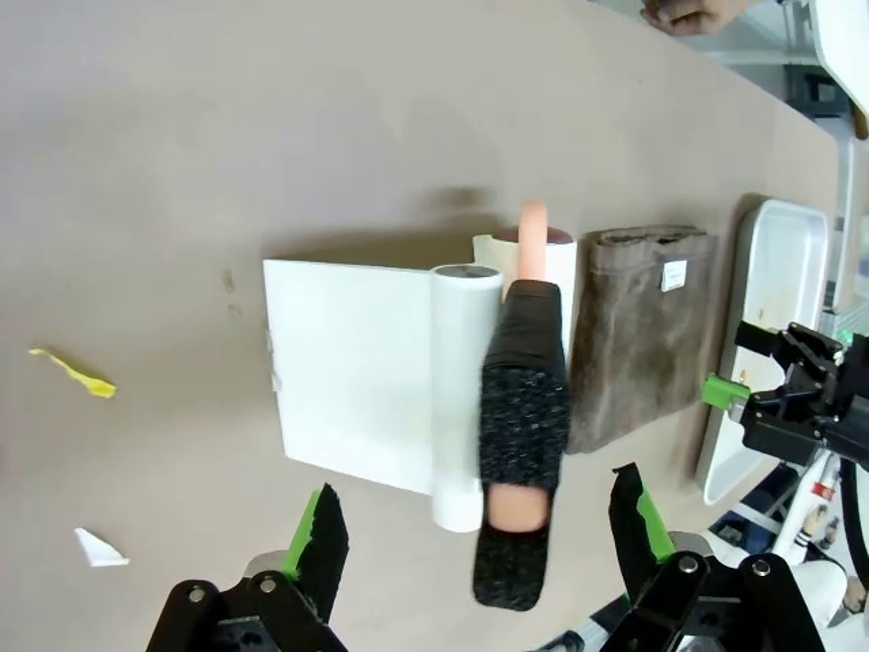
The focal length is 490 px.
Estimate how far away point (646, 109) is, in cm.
31.0
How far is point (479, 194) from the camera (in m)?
0.26
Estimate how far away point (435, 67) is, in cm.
22.3
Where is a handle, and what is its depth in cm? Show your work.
Location: (523, 409)
Edge pixels: (479, 404), (567, 408)
Size in pixels = √((567 − 479)² + (408 − 404)²) = 88 px
Actual size ≈ 2.0 cm
Depth = focal length × actual size / size in pixels = 490 × 2.0 / 88 = 11.1 cm
